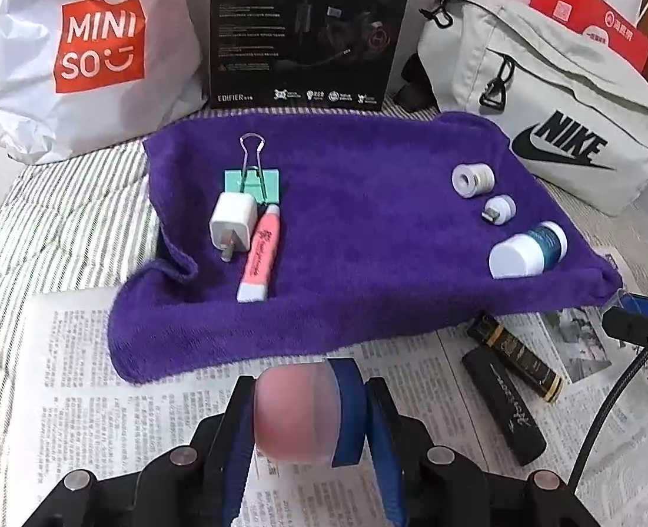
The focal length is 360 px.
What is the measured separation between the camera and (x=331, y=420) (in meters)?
0.102

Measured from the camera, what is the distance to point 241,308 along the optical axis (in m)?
0.173

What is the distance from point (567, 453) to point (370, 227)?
0.705 feet

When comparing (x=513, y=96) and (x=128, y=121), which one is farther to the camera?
(x=513, y=96)

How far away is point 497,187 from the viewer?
1.116ft

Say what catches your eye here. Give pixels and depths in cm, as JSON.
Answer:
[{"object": "black headset box", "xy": [311, 13], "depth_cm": 31.7}, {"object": "white charger", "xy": [234, 222], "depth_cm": 22.1}, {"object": "small white adapter", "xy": [500, 209], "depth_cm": 28.8}, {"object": "Miniso bag", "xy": [93, 33], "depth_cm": 21.2}, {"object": "green binder clip", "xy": [253, 175], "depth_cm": 26.7}, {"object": "purple towel", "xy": [364, 240], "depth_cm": 26.2}]

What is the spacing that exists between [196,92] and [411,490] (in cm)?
41.2

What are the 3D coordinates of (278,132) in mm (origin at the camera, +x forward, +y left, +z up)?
(312, 40, 119)

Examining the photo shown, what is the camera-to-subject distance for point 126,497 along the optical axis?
0.201 ft

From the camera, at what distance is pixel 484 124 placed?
355mm

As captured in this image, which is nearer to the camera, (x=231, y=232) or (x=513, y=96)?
(x=231, y=232)

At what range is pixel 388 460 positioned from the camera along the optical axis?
79 millimetres

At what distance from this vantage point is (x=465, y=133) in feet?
1.159

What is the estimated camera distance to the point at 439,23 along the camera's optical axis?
1.205 ft

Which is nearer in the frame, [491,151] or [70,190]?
[70,190]

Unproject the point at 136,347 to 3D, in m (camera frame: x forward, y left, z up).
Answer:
(0.165, 0.097, -0.042)

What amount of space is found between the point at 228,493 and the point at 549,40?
489 mm

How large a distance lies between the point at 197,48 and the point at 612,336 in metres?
0.439
